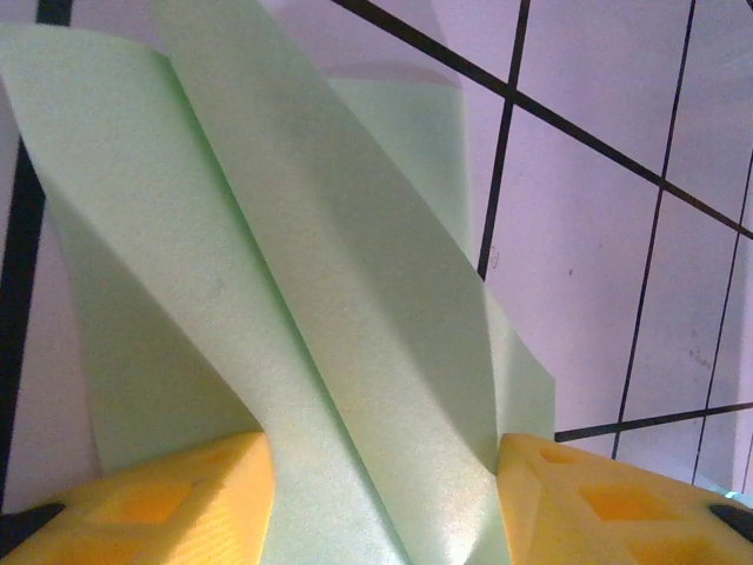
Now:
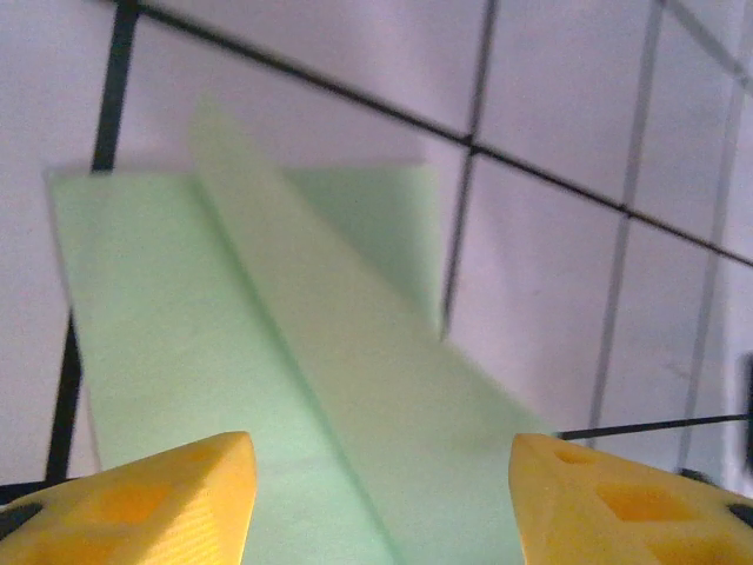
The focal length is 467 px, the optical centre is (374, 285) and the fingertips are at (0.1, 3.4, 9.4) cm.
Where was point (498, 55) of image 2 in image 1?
out of view
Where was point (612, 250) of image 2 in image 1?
[644, 224]
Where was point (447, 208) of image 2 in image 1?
[483, 164]
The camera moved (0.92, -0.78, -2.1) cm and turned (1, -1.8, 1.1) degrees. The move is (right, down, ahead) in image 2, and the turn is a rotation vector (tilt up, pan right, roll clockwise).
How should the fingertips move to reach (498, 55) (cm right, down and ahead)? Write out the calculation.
Same point in image 1: out of view, so can't triangulate
Estimated depth ~ 15.4 cm
Right of the camera = (x - centre x) * depth / focal length = (498 - 374) * 15.4 / 467 = 4.1 cm
Down from the camera = (y - centre y) * depth / focal length = (55 - 285) * 15.4 / 467 = -7.6 cm
From the fingertips = (right, down, depth) - fingertips = (4.1, -7.6, 15.4) - (0.1, 3.4, 9.4) = (4.0, -11.0, 6.0) cm
Between the fingers? no
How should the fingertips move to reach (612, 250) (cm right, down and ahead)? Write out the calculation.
Same point in image 1: (644, 224)
Lens distortion: small
Without the rotation = (644, 224) rotated by (-1, 1.8, -1.1) degrees = (662, 226)
Parallax in x = 662 - 612 = 50 px
Pixels from centre = 662 - 374 = 288 px
Depth = (focal length * move right - pixels from centre * move ahead) / parallax = (467 * 0.92 - 288 * (-2.1)) / 50 = (429.64 - (-604.8)) / 50 = 1034.44 / 50 = 20.7 cm
Right of the camera = (x - centre x) * depth / focal length = (612 - 374) * 20.7 / 467 = 10.5 cm
Down from the camera = (y - centre y) * depth / focal length = (250 - 285) * 20.7 / 467 = -1.6 cm
From the fingertips = (right, down, depth) - fingertips = (10.5, -1.6, 20.7) - (0.1, 3.4, 9.4) = (10.4, -5.0, 11.3) cm
Between the fingers? no
